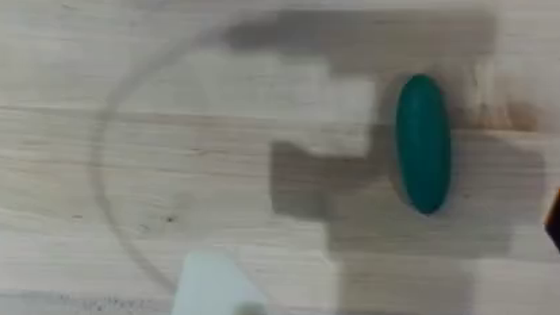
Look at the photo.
Please tell me how long the dark green vegetable at (421, 114) is.
A. 0.088 m
B. 0.155 m
Answer:
A.
I'm curious how wide the dark green vegetable at (421, 114) is.
A. 0.033 m
B. 0.049 m
C. 0.074 m
D. 0.022 m
Answer:
A.
Please report the distance between the lens and the dark green vegetable at (421, 114).
A. 1.075 m
B. 0.304 m
C. 0.572 m
Answer:
B.
